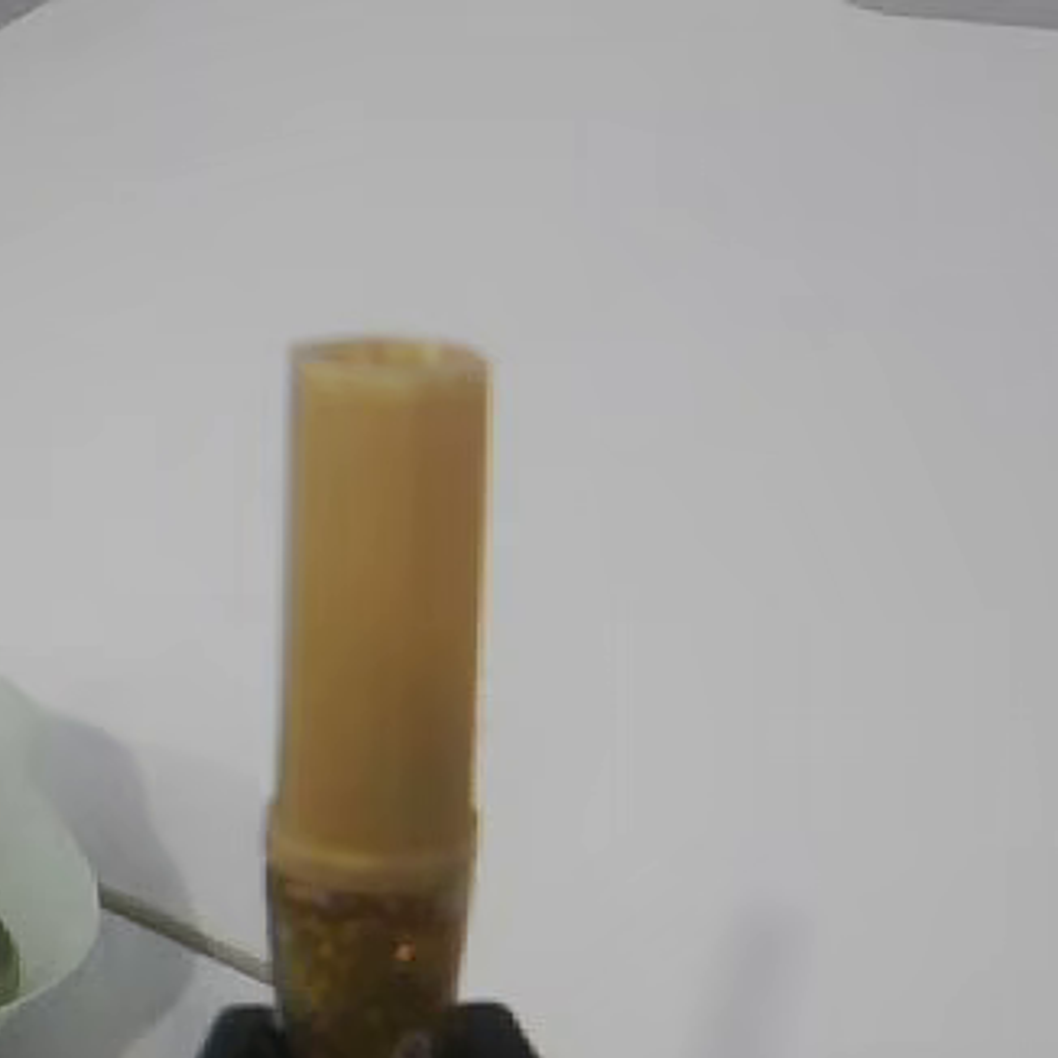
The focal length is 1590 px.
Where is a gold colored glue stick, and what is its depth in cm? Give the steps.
Location: (374, 825)
Opposite edges: (274, 946), (459, 952)
Apparent size = √((459 − 274)² + (952 − 946)²) = 185 px
True size ≈ 1.2 cm
Distance = focal length × true size ÷ apparent size = 1590 × 1.2 ÷ 185 = 10.3 cm
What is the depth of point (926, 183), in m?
0.601
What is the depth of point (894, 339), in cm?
52.8
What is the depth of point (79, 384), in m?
0.583
